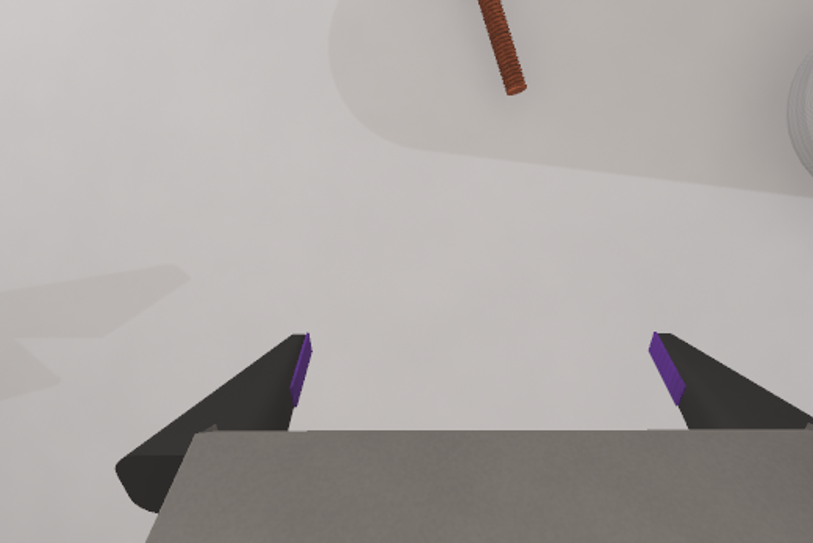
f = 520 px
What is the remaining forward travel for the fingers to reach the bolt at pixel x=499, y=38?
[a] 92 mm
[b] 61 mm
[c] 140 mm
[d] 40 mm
[c] 140 mm
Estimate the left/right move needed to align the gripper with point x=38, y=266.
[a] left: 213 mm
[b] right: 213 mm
[a] left: 213 mm
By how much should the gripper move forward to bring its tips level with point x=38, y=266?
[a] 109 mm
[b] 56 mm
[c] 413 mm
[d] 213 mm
[a] 109 mm
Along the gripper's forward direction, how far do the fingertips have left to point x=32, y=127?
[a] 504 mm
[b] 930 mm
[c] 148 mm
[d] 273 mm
[c] 148 mm
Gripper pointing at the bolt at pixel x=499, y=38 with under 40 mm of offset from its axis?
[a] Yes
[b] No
[b] No
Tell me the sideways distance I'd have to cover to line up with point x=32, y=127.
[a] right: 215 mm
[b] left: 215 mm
[b] left: 215 mm
